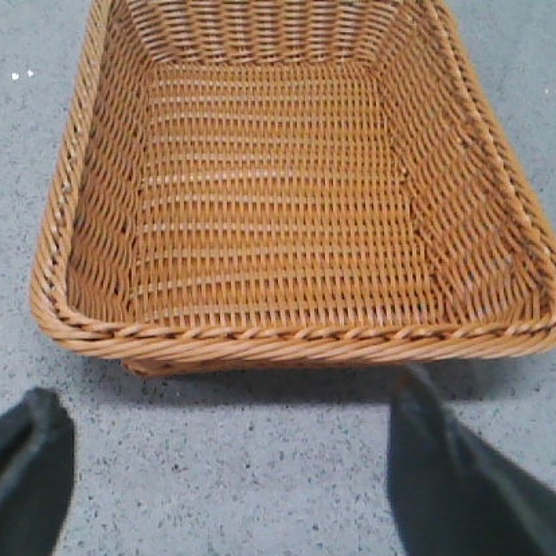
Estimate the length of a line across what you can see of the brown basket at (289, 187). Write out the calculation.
Physical size: about 24.1 cm
Edges: (53, 186), (528, 186)
Size in the image = 528 - 53 = 475 px
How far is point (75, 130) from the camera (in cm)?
35.9
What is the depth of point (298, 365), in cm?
33.1
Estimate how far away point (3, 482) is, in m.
0.084
